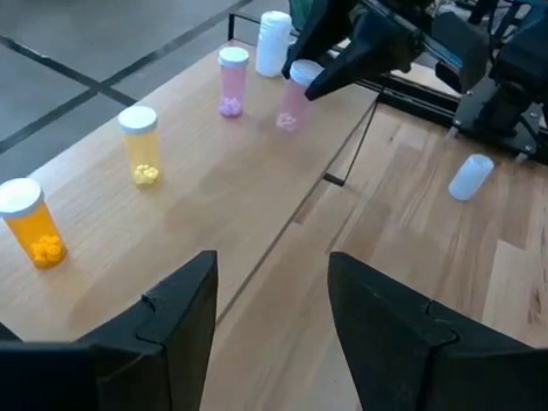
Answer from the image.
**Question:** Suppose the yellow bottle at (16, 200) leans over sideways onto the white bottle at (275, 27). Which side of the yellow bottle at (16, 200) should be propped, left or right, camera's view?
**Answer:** Right

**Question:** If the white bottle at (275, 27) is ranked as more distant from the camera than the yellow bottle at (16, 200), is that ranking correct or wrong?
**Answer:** Correct

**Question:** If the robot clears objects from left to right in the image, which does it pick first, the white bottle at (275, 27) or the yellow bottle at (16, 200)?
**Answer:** The yellow bottle

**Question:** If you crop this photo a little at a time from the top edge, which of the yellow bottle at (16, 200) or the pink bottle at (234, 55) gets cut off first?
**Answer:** The pink bottle

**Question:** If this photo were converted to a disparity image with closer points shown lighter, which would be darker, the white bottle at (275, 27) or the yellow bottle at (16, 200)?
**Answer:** The white bottle

